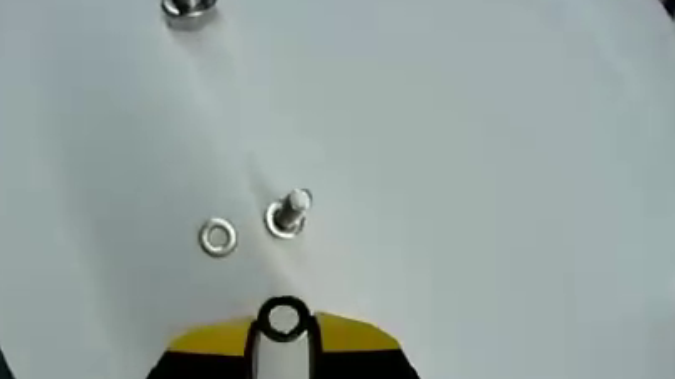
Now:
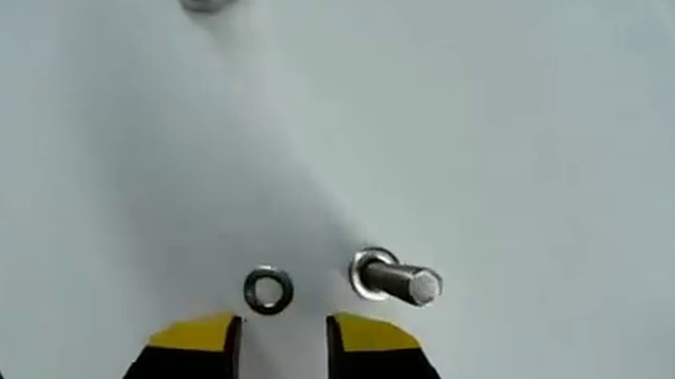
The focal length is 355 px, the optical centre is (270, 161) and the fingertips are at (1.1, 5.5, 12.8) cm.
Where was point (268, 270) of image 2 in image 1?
[219, 222]
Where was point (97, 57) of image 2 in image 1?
[95, 59]
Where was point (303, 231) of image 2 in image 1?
[254, 210]
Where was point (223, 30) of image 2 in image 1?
[199, 47]
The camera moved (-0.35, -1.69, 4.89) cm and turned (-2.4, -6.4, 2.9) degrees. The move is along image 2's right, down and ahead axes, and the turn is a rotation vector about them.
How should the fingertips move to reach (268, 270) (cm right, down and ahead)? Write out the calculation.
Match in image 1: (219, 222)
Lens distortion: small
Without the rotation = (219, 222) rotated by (2.4, 6.4, -2.9) degrees = (262, 208)
Parallax in y = 208 - 270 = -62 px
Pixels from centre = 208 - 161 = 47 px
Depth = (focal length * move down - pixels from centre * move ahead) / parallax = (355 * (-1.69) - 47 * 4.89) / (-62) = (-599.95 - 229.83) / (-62) = -829.78 / (-62) = 13.4 cm
Right of the camera ≈ -0.1 cm
Down from the camera ≈ 4.3 cm
Offset = (right, down, depth) - fingertips = (-0.1, 4.3, 13.4) - (1.1, 5.5, 12.8) = (-1.2, -1.2, 0.6) cm
If I closed now, would that point be between the fingertips? maybe
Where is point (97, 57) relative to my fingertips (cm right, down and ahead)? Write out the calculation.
Match in image 1: (95, 59)
Lens distortion: too large to triangulate
Depth by eye ≈ 16.2 cm
Right of the camera ≈ -8.9 cm
Down from the camera ≈ -5.4 cm
Offset = (right, down, depth) - fingertips = (-8.9, -5.4, 16.2) - (1.1, 5.5, 12.8) = (-10.0, -10.9, 3.4) cm
If I closed now, would that point be between the fingertips? no
